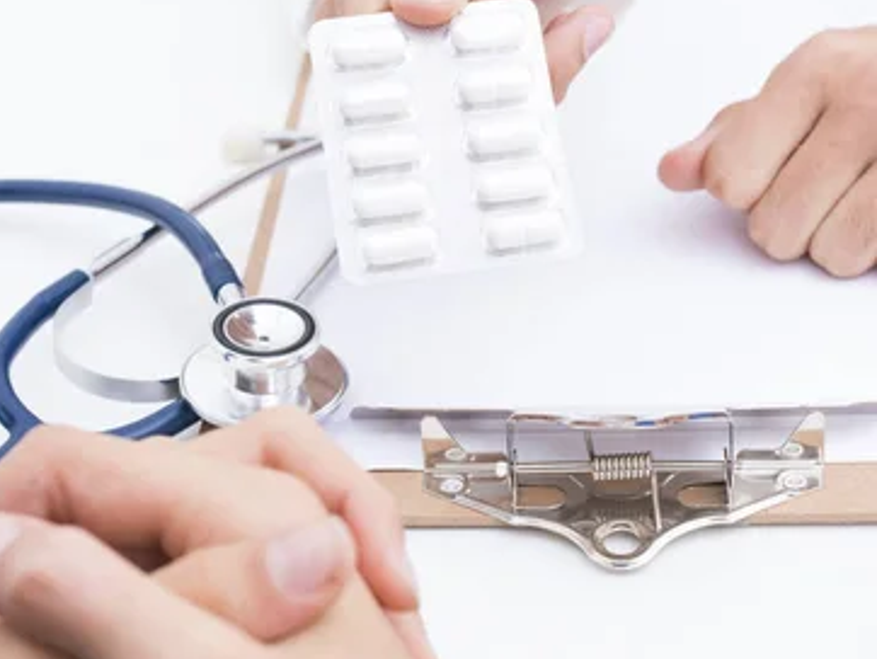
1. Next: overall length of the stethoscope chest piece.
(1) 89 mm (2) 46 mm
(2)
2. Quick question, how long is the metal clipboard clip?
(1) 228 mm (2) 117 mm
(2)
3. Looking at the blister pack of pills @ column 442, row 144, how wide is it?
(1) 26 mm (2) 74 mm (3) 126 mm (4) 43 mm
(2)
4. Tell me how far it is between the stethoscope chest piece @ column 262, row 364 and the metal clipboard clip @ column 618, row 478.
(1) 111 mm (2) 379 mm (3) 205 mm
(1)
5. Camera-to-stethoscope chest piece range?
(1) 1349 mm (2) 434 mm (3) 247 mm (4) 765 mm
(4)
